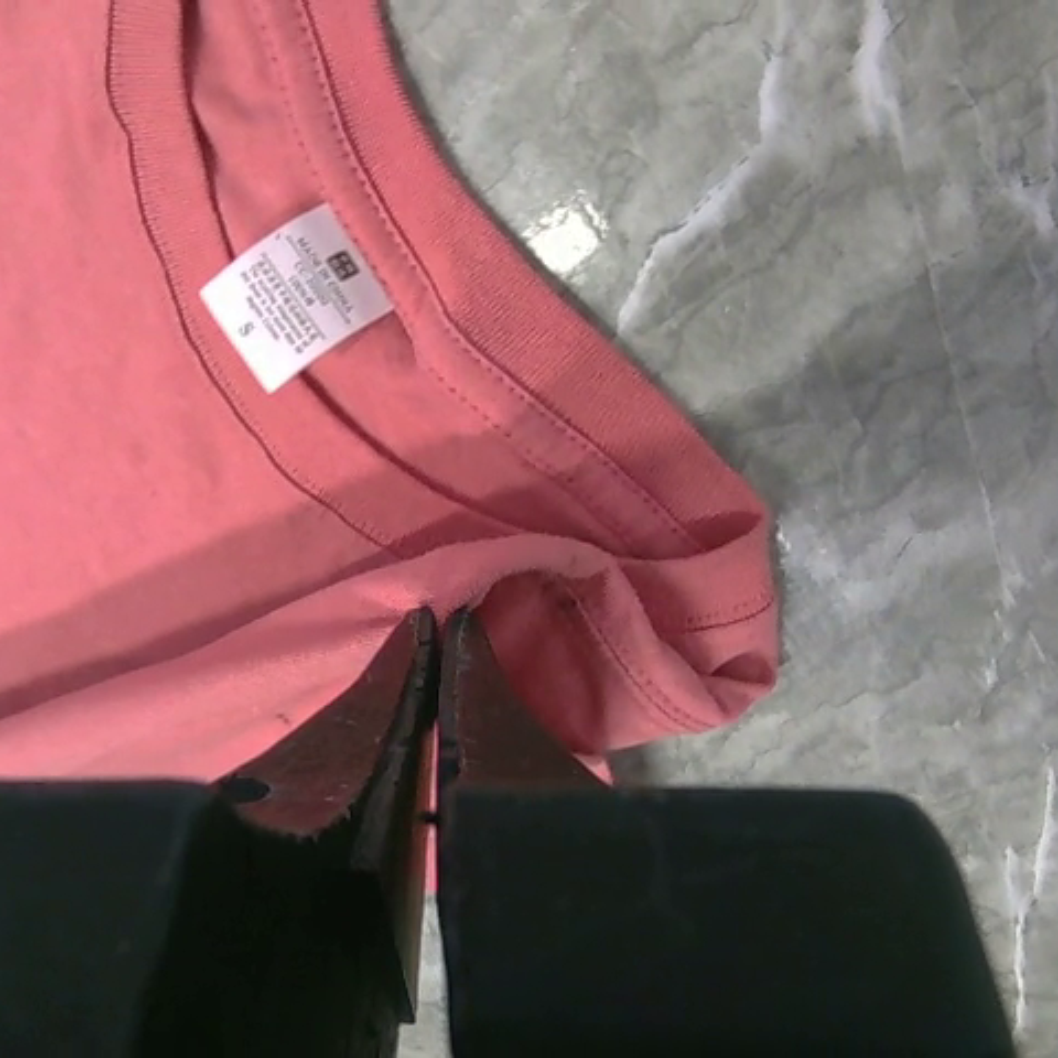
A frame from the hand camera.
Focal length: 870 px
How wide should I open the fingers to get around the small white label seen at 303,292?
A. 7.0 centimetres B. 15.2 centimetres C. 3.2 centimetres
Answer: C
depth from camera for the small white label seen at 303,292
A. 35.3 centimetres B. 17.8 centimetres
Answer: B
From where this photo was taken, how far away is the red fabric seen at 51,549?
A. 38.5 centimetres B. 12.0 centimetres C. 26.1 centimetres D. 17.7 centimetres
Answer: C
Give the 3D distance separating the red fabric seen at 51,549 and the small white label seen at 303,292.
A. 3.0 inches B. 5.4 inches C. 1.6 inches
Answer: B
